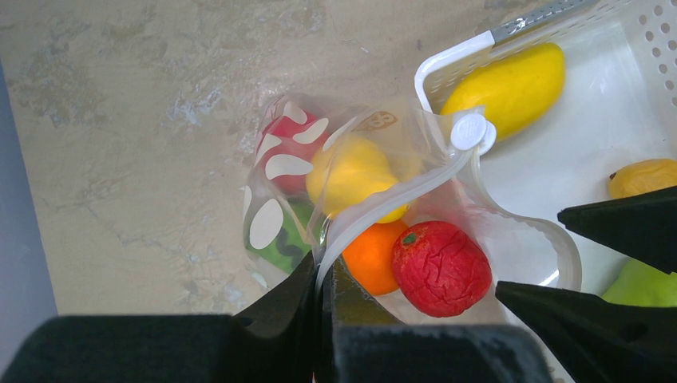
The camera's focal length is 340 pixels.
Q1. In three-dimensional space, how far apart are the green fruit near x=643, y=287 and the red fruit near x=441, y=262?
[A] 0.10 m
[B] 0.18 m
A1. B

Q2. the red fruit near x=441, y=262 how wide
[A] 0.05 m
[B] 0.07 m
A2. B

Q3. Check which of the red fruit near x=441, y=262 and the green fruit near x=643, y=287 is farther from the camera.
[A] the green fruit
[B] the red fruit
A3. A

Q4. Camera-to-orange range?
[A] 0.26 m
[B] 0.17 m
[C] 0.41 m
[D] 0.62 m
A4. A

